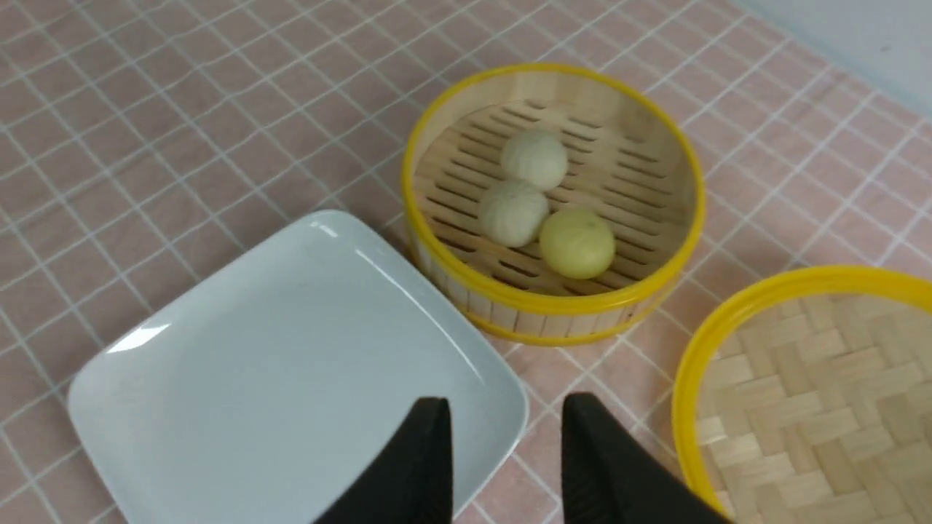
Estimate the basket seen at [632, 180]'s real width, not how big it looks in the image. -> Close to 218 millimetres.
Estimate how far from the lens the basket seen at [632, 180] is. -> Its depth is about 538 millimetres.
